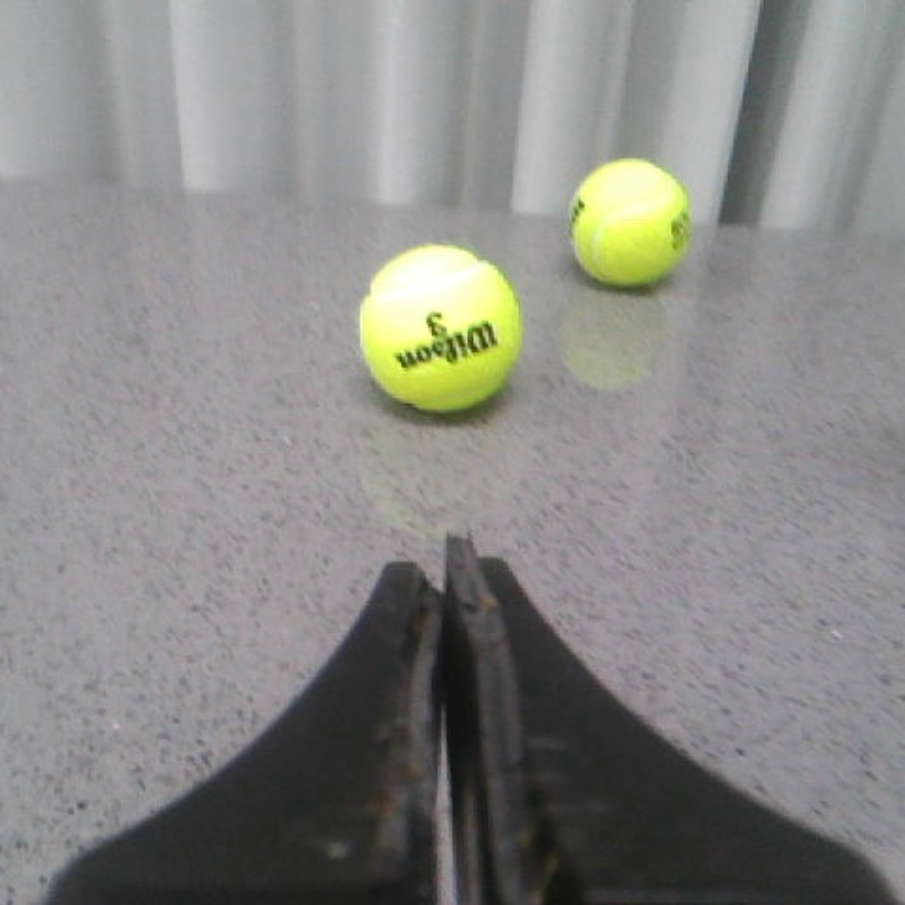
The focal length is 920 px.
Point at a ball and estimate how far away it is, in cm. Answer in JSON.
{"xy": [440, 319], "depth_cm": 35.8}
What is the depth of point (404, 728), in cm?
7.7
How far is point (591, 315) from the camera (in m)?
0.489
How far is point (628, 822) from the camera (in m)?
0.062
